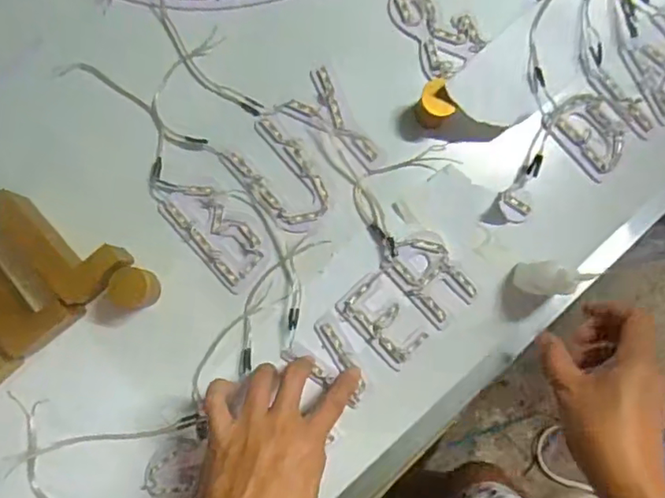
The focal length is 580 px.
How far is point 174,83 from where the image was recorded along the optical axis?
52.9cm

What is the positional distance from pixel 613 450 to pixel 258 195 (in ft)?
1.117

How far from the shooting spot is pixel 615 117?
53.6 cm

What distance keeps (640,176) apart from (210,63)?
40.9 centimetres

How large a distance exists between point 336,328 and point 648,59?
1.260 ft

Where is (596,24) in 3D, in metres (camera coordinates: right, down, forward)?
(0.245, -0.208, 0.537)

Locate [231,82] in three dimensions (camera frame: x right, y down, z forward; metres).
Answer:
(-0.092, -0.152, 0.527)

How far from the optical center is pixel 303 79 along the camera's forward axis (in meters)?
0.529

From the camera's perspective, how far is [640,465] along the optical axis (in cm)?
37.9

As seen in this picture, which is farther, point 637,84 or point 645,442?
point 637,84

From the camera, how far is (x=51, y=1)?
53.0 cm

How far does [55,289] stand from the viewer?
48.1cm

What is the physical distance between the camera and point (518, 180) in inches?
20.95

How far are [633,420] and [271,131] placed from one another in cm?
36.8

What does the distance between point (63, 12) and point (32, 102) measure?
0.285 feet

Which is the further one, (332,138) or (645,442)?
(332,138)

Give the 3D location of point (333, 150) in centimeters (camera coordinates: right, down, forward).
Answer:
(0.1, -8.9, 52.4)

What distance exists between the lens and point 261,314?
51.3 cm

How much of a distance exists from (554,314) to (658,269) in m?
0.966

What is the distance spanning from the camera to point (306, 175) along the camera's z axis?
1.713 ft
